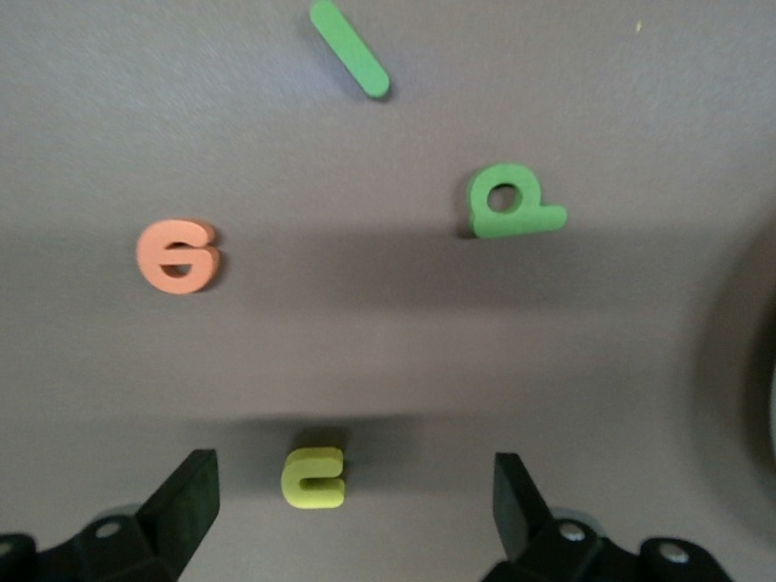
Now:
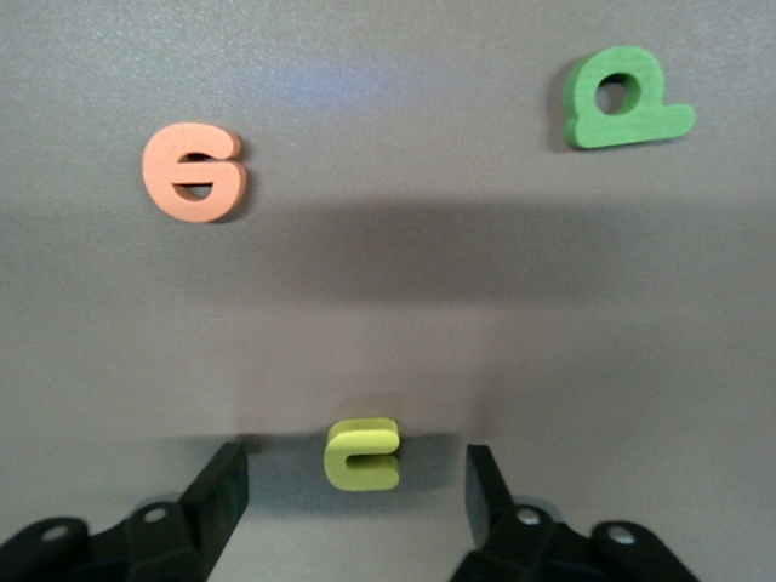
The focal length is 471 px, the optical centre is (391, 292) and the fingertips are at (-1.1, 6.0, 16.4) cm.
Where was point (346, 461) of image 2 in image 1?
[300, 483]
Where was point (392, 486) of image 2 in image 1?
[339, 504]
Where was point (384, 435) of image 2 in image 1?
[331, 463]
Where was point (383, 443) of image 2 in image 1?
[330, 469]
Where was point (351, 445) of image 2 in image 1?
[303, 470]
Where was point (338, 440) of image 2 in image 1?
[293, 466]
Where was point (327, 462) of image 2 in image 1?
[284, 482]
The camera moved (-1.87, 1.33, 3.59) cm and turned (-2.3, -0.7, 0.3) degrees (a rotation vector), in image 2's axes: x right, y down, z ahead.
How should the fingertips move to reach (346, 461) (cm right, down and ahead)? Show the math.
Same point in image 1: (300, 483)
Lens distortion: small
Corrected for the turn = (300, 483) rotated by (2.3, 0.7, -0.3) degrees = (308, 461)
Shift in x = 308 − 346 = -38 px
Pixels from centre = 308 − 391 = -83 px
Depth = (focal length × move right − pixels from centre × move ahead) ÷ shift = (471 × (-1.87) − (-83) × 3.59) ÷ (-38) = (-880.77 − (-297.97)) ÷ (-38) = -582.8 ÷ (-38) = 15.3 cm
Right of the camera = (x − centre x) × depth ÷ focal length = (346 − 391) × 15.3 ÷ 471 = -1.5 cm
Down from the camera = (y − centre y) × depth ÷ focal length = (461 − 292) × 15.3 ÷ 471 = 5.5 cm
From the fingertips = (right, down, depth) − fingertips = (-1.5, 5.5, 15.3) − (-1.1, 6.0, 16.4) = (-0.4, -0.5, -1.1) cm
If I closed now, would that point be between the fingertips? yes
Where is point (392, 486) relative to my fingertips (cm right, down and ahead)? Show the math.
Same point in image 1: (339, 504)
Lens distortion: small
Corrected for the turn = (339, 504) rotated by (2.3, 0.7, -0.3) degrees = (347, 482)
Shift in x = 347 − 392 = -45 px
Pixels from centre = 347 − 391 = -44 px
Depth = (focal length × move right − pixels from centre × move ahead) ÷ shift = (471 × (-1.87) − (-44) × 3.59) ÷ (-45) = (-880.77 − (-157.96)) ÷ (-45) = -722.81 ÷ (-45) = 16.1 cm
Right of the camera = (x − centre x) × depth ÷ focal length = (392 − 391) × 16.1 ÷ 471 = 0.0 cm
Down from the camera = (y − centre y) × depth ÷ focal length = (486 − 292) × 16.1 ÷ 471 = 6.6 cm
From the fingertips = (right, down, depth) − fingertips = (0.0, 6.6, 16.1) − (-1.1, 6.0, 16.4) = (1.1, 0.6, -0.3) cm
If I closed now, would that point be between the fingertips? yes
